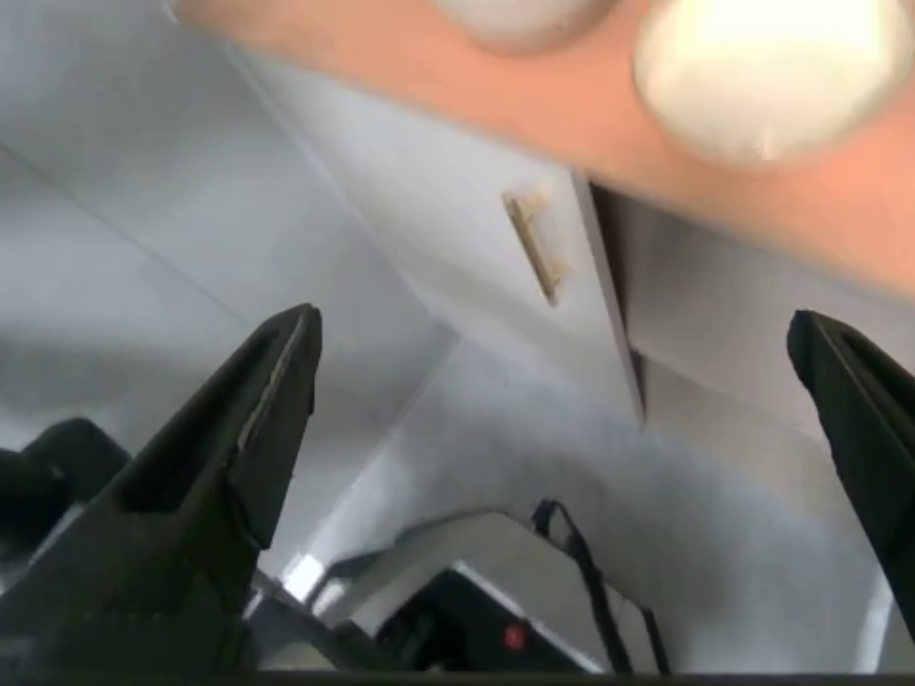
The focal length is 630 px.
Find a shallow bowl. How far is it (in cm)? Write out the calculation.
Position in the image: (774, 65)
Endpoints: (635, 82), (900, 82)
Size in the image = 900 - 635 = 265 px
True size ≈ 13.6 cm
Depth = focal length * true size / size in the image = 630 * 13.6 / 265 = 32.3 cm
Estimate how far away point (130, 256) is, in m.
0.648
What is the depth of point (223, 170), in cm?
68.0
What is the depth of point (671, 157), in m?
0.354
